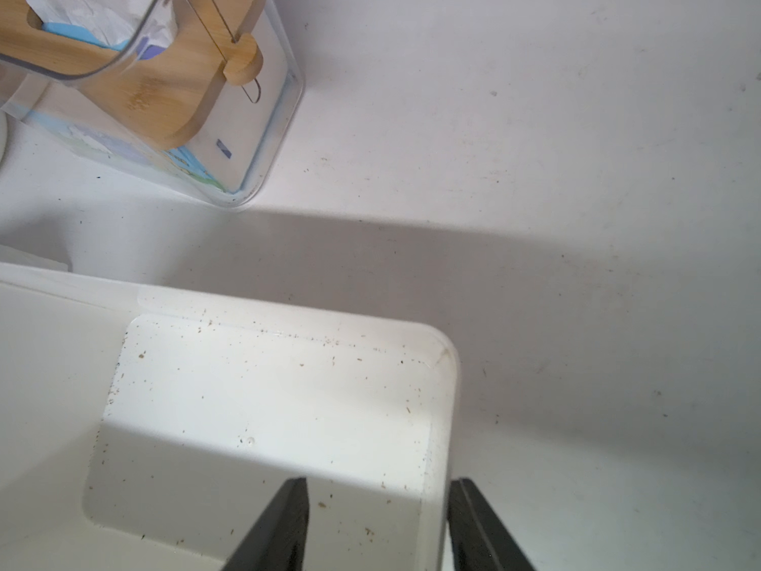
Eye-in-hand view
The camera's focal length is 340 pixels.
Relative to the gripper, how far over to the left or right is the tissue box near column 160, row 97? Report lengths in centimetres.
That's 10.9 cm to the left.
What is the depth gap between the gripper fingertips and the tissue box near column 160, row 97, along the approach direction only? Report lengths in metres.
0.132 m more.
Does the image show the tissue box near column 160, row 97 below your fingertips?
No.
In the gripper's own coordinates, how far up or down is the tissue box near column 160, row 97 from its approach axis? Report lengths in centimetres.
It's 9.7 cm up in the gripper's frame.
